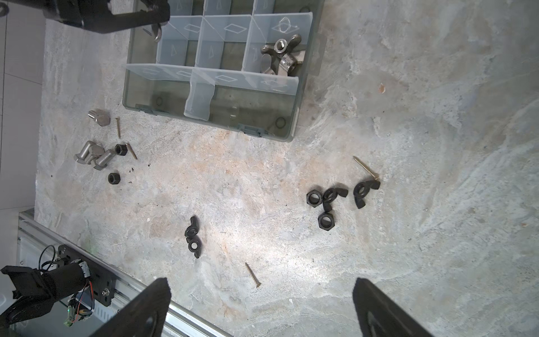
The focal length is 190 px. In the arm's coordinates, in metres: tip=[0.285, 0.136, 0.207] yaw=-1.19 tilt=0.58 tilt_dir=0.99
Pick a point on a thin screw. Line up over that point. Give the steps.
Thin screw: pixel (365, 168)
Where the gripper would land: (304, 218)
Offset right in the picture ≈ 0.079 m
Offset up in the picture ≈ 0.068 m
Picture right, in the arm's axes = (cos(yaw), sin(yaw)) = (cos(-1.19), sin(-1.19)) = (0.372, -0.928)
Picture up, in the arm's axes = (-sin(yaw), cos(yaw)) = (0.928, 0.372)
Move = offset right * picture right + offset up * picture up = 0.079 * (0.372, -0.928) + 0.068 * (0.928, 0.372) = (0.092, -0.048) m
Target = tip + move = (0.285, 0.136) + (0.092, -0.048) = (0.377, 0.088) m
Length of the move = sqrt(0.092^2 + (-0.048)^2) = 0.104 m
Lined up to begin with (within 0.02 m)? 0.104 >= 0.02, so no
